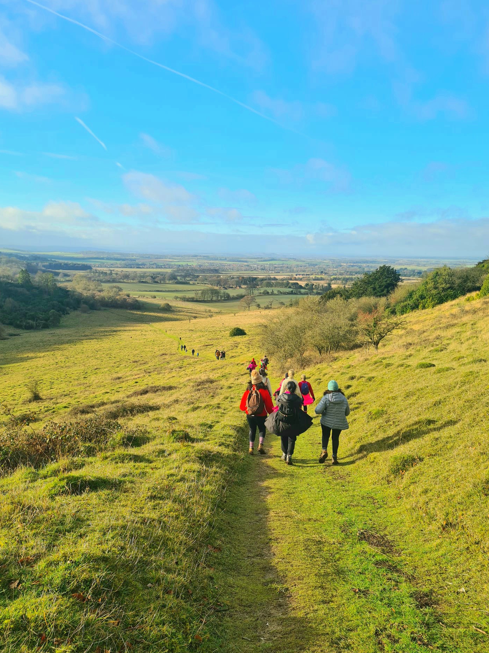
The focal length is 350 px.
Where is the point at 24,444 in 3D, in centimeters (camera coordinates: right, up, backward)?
(-620, -334, -957)

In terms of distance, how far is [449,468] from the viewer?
7.22 meters

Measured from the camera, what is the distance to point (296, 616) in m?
4.25

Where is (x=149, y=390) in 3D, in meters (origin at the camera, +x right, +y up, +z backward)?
(-8.46, -5.75, -30.46)

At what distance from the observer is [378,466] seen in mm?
8692

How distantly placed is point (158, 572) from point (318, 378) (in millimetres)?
17759

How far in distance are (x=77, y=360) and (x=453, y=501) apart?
6070 cm

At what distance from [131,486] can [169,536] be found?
6.39 ft

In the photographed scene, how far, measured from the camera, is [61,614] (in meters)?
3.37

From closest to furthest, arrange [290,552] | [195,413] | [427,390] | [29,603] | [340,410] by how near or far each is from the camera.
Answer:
[29,603]
[290,552]
[340,410]
[427,390]
[195,413]

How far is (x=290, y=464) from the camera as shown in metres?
9.84

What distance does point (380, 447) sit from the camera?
974 centimetres

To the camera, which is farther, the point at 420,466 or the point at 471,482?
the point at 420,466

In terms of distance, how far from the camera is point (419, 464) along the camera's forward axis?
313 inches

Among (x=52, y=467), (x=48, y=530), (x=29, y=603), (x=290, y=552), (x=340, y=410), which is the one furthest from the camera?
(x=340, y=410)

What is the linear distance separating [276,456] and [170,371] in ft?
109

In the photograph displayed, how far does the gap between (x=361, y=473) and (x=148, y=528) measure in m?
5.86

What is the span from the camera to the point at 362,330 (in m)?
28.2

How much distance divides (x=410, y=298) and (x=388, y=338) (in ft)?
116

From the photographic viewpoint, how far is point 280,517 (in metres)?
6.80

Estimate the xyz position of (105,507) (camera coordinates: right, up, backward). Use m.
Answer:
(-2.35, -3.07, -5.74)

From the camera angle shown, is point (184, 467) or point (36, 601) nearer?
point (36, 601)
